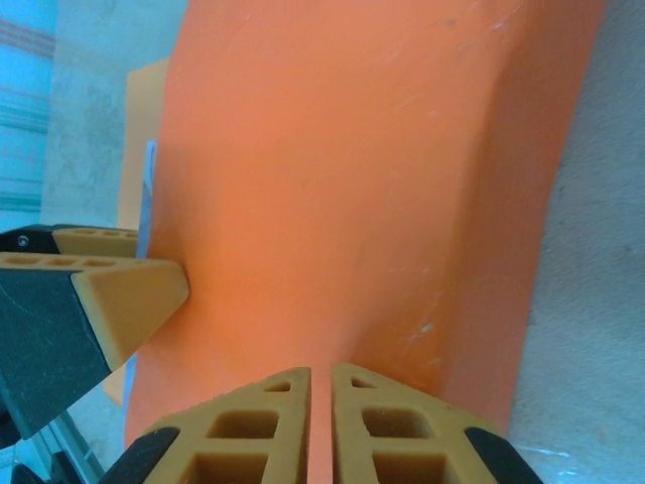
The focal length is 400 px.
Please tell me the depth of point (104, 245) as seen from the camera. 18.7cm
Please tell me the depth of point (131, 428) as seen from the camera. 17.4cm
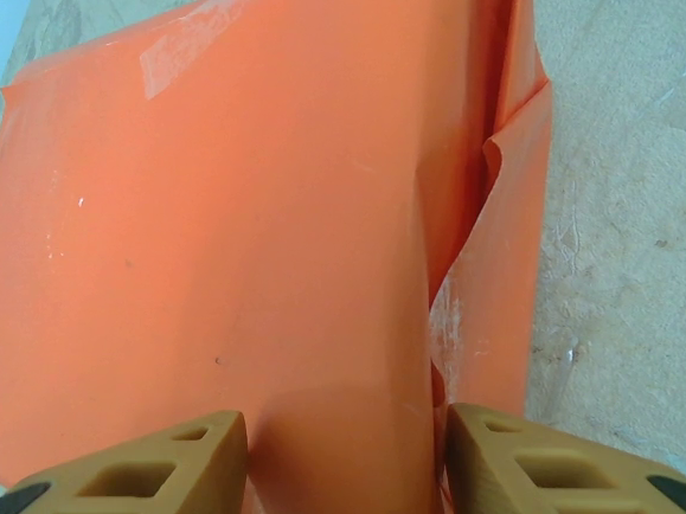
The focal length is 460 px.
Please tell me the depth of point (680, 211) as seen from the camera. 12.2cm
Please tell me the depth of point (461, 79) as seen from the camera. 8.4cm
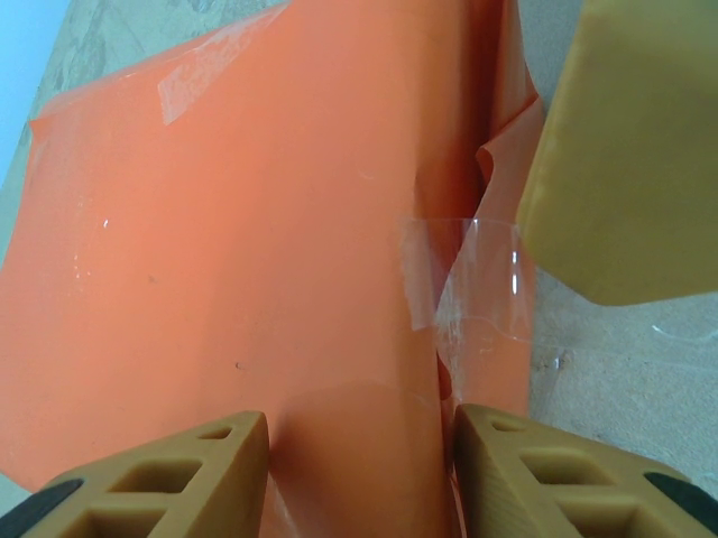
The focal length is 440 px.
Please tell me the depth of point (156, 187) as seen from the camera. 13.2cm
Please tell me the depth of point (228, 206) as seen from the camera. 11.2cm
